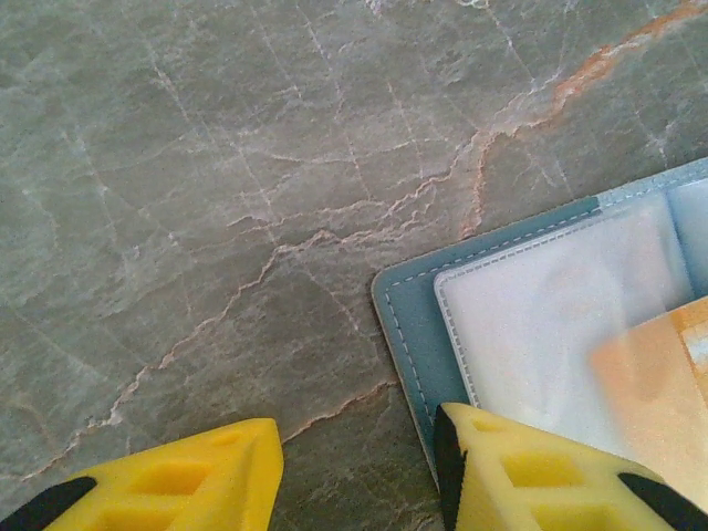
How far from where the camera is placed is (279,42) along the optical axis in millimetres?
96

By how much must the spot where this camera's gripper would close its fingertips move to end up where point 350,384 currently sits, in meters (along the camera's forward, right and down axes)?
(0.003, -0.001, -0.008)

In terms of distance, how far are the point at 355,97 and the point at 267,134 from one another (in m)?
0.022

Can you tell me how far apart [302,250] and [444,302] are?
0.111ft

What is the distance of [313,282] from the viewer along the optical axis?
0.096 meters

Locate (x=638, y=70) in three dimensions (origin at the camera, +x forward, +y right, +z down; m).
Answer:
(0.108, 0.073, -0.049)

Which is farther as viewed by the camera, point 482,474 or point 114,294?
point 114,294

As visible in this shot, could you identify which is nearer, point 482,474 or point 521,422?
point 482,474

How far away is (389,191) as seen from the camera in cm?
9.9

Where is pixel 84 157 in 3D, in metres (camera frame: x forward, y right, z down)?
(0.090, -0.055, -0.023)

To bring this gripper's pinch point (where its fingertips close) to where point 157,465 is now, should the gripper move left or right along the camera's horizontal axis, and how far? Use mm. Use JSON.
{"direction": "left", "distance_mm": 32}

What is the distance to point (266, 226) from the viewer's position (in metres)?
0.095

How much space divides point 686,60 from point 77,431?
16.8 cm

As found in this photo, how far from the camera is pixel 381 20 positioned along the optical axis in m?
0.099

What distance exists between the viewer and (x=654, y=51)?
109 mm

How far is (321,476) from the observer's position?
9.6 centimetres

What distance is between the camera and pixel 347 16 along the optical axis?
3.87 inches

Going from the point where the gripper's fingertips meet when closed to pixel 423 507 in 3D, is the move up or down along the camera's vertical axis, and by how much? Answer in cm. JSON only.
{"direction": "down", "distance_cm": 2.0}

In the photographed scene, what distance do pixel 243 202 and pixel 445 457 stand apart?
0.066 meters

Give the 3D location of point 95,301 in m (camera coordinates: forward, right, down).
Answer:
(0.090, -0.053, 0.007)

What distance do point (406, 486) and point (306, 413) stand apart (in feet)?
0.094

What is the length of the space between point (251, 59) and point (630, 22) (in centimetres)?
9.4

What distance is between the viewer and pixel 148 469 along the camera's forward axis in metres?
0.069

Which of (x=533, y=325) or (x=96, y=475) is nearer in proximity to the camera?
(x=96, y=475)

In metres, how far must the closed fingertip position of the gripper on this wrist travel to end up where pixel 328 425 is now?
0.006
